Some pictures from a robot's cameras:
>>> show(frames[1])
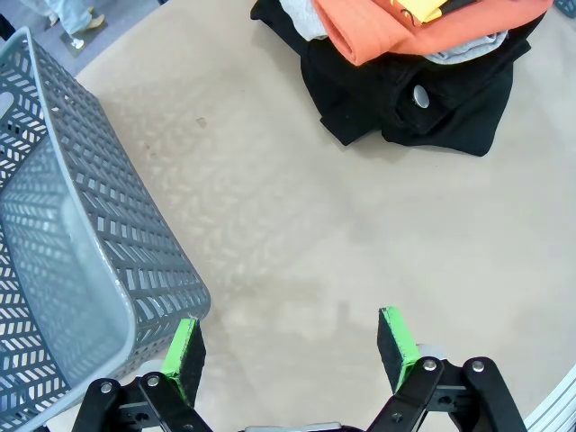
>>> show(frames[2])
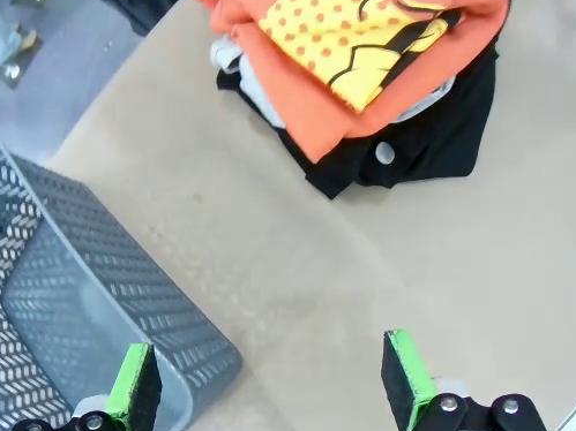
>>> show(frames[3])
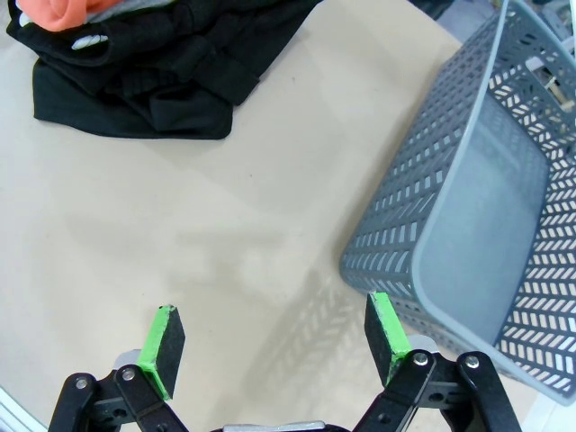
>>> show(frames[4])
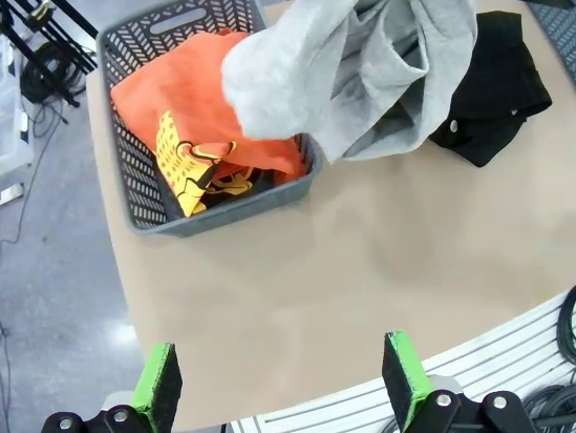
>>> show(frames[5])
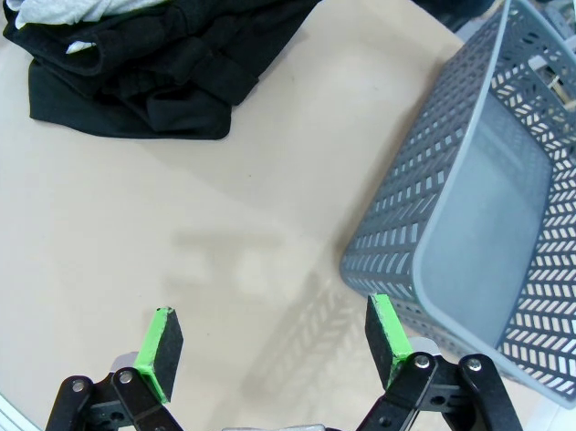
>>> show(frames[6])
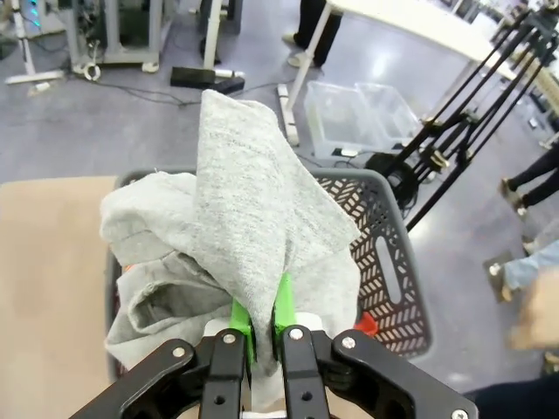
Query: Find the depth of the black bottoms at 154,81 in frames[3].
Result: 20.0 centimeters.
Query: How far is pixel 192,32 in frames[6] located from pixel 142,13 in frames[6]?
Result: 49.5 centimeters.
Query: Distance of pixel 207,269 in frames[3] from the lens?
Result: 24.1 centimeters.
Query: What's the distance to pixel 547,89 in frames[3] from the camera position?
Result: 25.5 centimeters.
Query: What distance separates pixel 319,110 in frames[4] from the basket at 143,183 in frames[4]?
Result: 32.7 centimeters.
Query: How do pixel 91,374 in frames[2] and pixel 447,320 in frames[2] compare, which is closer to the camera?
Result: Pixel 447,320 in frames[2].
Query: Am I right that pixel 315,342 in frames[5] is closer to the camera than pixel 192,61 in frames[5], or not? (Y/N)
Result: N.
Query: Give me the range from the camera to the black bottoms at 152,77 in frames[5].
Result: 20.2 centimeters.
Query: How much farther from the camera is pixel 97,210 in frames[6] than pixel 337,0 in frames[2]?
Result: 17.0 centimeters.
